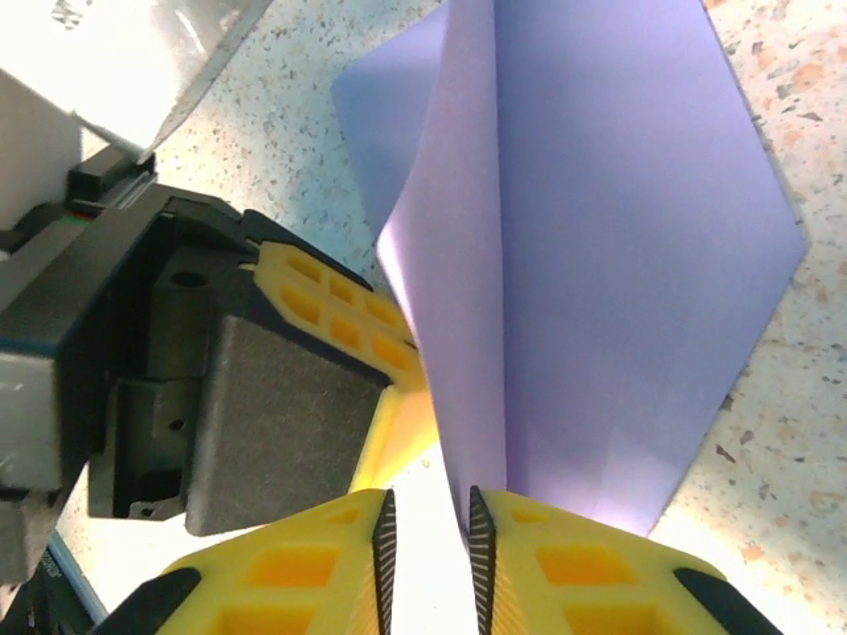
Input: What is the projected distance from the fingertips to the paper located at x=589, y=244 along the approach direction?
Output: 4.7cm
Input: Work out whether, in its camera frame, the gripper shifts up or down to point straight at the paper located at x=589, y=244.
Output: Up
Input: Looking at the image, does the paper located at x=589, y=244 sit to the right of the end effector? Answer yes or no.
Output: Yes
